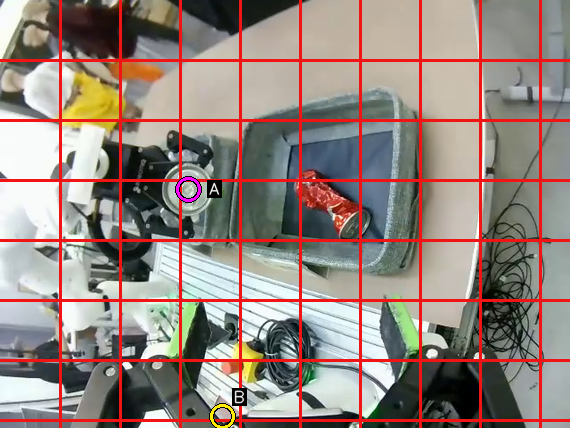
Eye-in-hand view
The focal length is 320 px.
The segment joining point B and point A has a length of 66.7 centimeters.
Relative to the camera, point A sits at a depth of 34.3 centimeters.
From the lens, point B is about 72.7 centimeters away.
